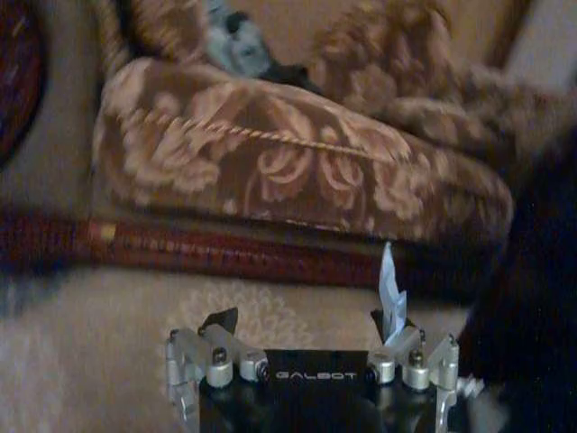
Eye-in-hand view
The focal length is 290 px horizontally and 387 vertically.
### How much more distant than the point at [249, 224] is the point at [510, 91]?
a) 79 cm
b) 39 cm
b) 39 cm

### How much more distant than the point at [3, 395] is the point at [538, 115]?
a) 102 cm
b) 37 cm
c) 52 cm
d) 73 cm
c) 52 cm

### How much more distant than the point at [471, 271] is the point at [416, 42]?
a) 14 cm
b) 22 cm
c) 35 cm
b) 22 cm

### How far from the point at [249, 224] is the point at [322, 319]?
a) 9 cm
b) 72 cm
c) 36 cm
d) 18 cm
c) 36 cm

